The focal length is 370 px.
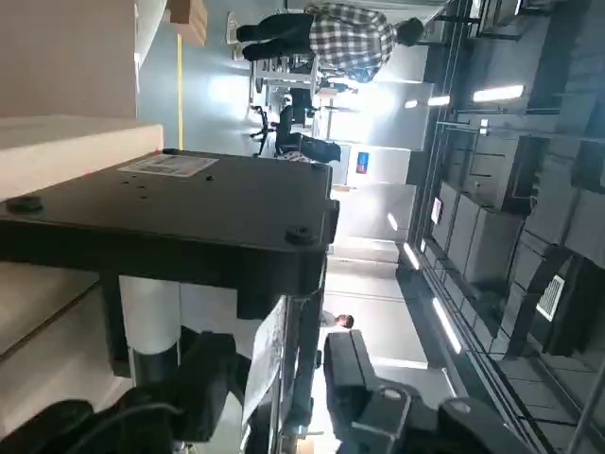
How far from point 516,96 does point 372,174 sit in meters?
3.133

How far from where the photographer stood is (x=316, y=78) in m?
4.071

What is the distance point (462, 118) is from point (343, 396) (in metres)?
6.980

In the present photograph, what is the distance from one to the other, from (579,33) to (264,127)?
136.04 inches

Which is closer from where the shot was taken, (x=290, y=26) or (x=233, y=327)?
(x=233, y=327)

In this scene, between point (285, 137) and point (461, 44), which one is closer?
point (285, 137)

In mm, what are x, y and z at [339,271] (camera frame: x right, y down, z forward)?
(692, 826, 7382)

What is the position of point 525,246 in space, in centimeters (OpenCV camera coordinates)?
(238.6, 16.8, 394.4)

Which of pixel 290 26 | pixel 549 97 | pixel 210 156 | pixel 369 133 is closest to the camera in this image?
pixel 210 156

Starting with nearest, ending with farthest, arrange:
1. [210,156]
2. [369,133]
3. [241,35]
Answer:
[210,156]
[241,35]
[369,133]

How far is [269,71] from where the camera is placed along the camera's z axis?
4.193 meters

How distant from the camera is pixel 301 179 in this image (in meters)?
0.266

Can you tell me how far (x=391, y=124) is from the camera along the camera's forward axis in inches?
266.32

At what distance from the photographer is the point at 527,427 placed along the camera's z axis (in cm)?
380.3

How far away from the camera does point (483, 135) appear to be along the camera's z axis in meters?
5.515

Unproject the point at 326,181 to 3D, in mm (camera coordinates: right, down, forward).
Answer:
(16, -37, 271)

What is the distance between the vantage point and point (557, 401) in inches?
143.81

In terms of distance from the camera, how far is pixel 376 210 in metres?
7.152

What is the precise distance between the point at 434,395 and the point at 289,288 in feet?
19.088

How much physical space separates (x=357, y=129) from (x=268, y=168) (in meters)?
6.875

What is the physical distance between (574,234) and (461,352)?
7.211ft

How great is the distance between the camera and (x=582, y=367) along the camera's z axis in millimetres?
3453

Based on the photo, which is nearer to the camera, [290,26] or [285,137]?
[290,26]
